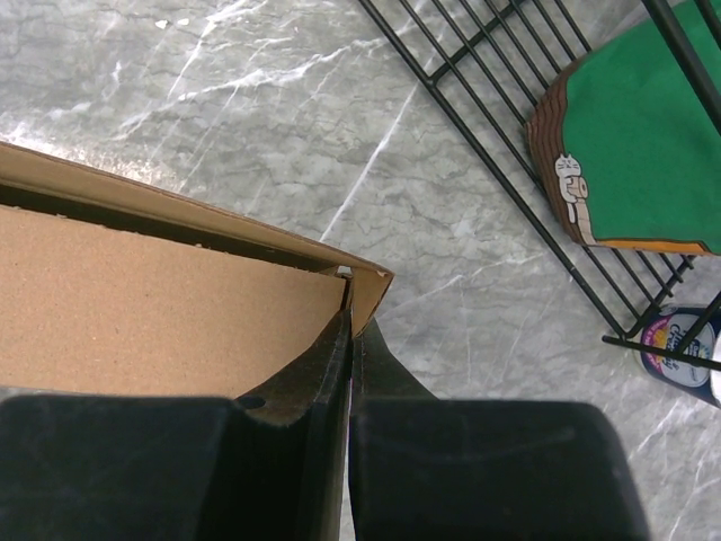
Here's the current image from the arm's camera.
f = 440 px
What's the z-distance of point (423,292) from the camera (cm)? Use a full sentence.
Point (423,292) appears at a camera distance of 26.5 cm.
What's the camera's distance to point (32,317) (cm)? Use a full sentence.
The camera is separated from point (32,317) by 13.0 cm.
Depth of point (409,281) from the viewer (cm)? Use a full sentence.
In camera coordinates, point (409,281) has a depth of 26.2 cm.
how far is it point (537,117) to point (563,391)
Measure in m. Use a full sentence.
The distance of point (537,117) from point (563,391) is about 0.180 m.
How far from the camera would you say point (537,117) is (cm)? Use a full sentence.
The depth of point (537,117) is 24.6 cm.
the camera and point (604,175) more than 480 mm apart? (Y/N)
N
